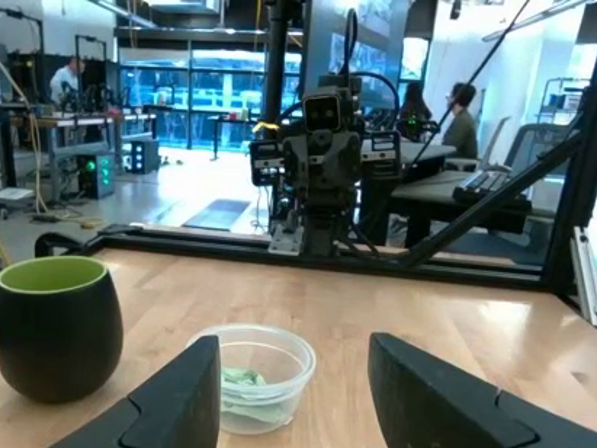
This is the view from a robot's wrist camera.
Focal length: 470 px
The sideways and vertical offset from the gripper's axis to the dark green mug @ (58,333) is 15.4cm to the left and 11.4cm down.
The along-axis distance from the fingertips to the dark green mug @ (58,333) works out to 22.0cm.
